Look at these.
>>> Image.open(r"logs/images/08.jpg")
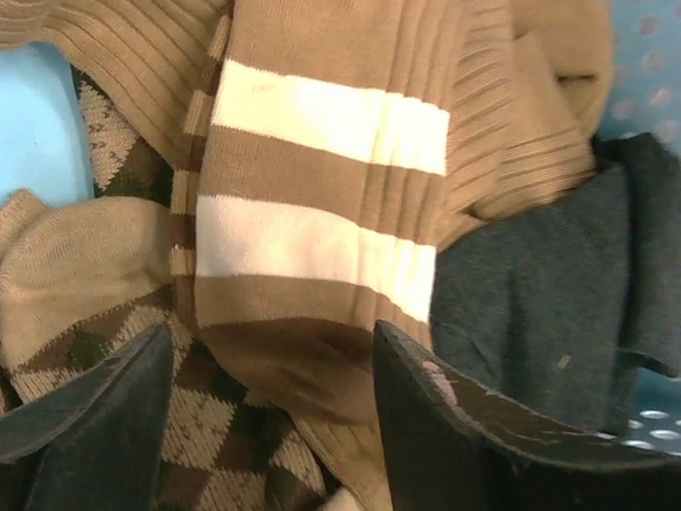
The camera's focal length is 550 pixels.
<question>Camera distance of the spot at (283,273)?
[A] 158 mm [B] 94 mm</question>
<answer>A</answer>
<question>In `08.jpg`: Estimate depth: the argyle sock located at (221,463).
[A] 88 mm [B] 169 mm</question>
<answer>B</answer>
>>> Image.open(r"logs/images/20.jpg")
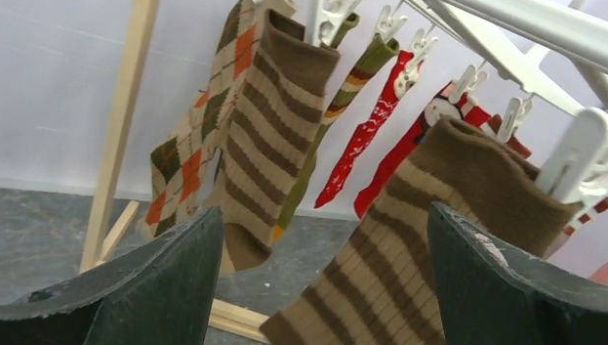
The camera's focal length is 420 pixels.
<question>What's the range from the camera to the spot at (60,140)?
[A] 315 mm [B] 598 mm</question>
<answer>B</answer>
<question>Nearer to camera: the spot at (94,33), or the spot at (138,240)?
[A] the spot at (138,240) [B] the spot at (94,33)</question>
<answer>B</answer>
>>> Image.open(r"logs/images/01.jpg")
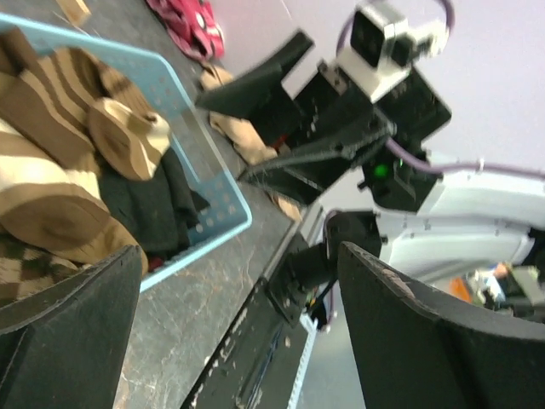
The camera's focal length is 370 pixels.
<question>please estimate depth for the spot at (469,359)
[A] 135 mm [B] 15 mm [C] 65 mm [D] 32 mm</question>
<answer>C</answer>
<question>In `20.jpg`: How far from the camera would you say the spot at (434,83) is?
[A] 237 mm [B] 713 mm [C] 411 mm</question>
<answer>B</answer>
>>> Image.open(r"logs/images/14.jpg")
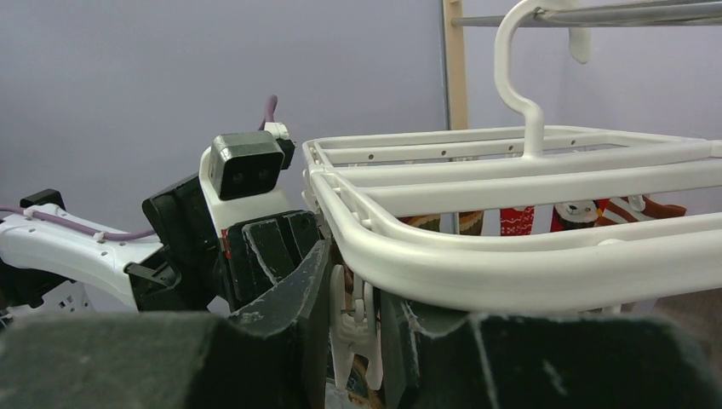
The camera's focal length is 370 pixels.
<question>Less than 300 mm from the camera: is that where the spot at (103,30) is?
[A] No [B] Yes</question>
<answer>A</answer>
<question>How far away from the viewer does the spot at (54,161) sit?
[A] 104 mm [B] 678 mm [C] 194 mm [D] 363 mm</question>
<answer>B</answer>
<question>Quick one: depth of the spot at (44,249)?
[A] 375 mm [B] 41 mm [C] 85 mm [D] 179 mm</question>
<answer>A</answer>
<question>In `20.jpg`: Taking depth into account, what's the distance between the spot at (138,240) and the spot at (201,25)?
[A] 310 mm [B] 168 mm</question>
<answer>A</answer>
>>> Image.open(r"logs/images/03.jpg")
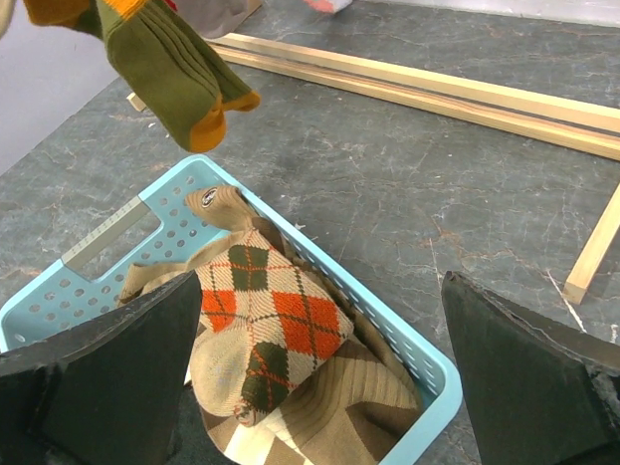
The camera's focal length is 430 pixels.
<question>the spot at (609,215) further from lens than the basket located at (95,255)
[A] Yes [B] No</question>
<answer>B</answer>
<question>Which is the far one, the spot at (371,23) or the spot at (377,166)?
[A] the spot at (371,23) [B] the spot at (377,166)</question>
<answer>A</answer>
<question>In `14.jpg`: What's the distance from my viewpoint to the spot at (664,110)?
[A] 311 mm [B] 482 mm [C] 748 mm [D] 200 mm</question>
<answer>B</answer>
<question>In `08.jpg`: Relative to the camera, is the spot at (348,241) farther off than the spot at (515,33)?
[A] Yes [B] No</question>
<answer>B</answer>
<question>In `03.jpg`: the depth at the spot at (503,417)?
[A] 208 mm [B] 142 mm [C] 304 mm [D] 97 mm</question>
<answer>D</answer>
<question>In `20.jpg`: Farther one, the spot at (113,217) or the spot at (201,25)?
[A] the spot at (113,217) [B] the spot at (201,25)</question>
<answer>A</answer>
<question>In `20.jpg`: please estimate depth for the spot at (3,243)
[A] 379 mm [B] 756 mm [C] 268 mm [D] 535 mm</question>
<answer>D</answer>
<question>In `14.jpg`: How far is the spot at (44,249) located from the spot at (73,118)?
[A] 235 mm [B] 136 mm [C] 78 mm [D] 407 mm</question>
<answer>D</answer>
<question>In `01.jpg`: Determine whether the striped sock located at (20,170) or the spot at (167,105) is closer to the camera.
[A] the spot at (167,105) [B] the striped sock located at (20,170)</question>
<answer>B</answer>
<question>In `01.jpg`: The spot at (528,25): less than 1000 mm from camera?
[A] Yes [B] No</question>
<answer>A</answer>
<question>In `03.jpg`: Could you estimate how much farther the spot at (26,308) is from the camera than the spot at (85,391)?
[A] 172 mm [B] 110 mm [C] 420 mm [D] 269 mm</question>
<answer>D</answer>
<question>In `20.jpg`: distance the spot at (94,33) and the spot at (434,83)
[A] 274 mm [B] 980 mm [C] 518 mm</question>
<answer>C</answer>
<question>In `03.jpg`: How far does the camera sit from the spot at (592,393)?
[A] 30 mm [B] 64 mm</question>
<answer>B</answer>
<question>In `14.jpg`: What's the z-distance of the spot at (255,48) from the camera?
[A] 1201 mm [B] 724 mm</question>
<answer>B</answer>
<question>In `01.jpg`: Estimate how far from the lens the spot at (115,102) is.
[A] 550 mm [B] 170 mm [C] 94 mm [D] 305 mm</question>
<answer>D</answer>
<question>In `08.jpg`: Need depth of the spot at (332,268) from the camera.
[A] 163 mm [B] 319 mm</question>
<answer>A</answer>
